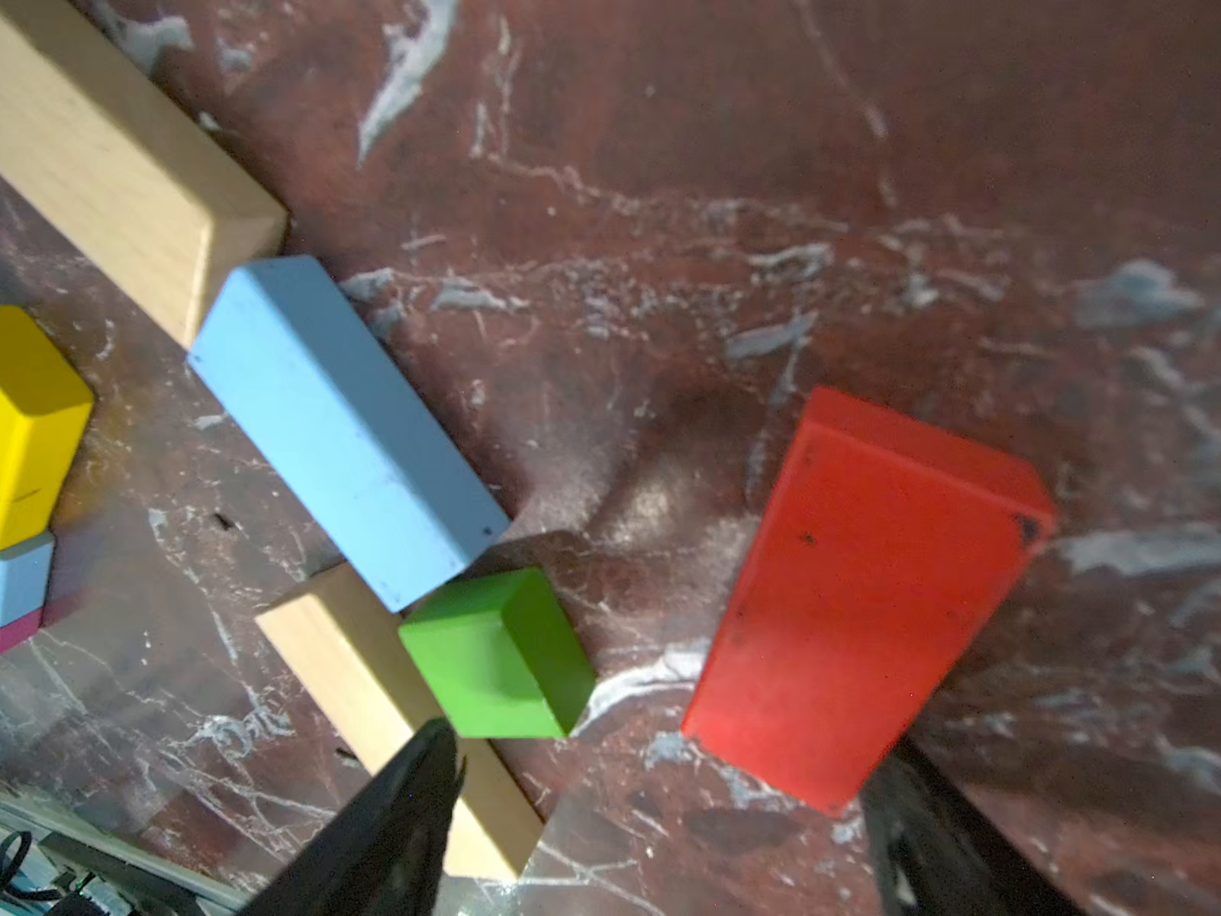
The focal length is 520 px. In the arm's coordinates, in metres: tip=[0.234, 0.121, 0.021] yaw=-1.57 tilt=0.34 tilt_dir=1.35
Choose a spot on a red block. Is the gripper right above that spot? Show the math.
Red block: at (868, 595)
Where the gripper would land: (680, 682)
Gap right in the picture ≈ 0.030 m
Gap up in the picture ≈ 0.041 m
Picture right, in the arm's axes = (cos(yaw), sin(yaw)) = (cos(-1.57), sin(-1.57)) = (0.001, -1.000)
Picture up, in the arm's axes = (-sin(yaw), cos(yaw)) = (1.000, 0.001)
Move = gap right * picture right + gap up * picture up = 0.030 * (0.001, -1.000) + 0.041 * (1.000, 0.001) = (0.041, -0.030) m
Goal = tip + move = (0.234, 0.121) + (0.041, -0.030) = (0.275, 0.091) m
Distance to move = sqrt(0.041^2 + (-0.030)^2) = 0.051 m
Lined up (within 0.02 m)? 0.051 >= 0.02, so no
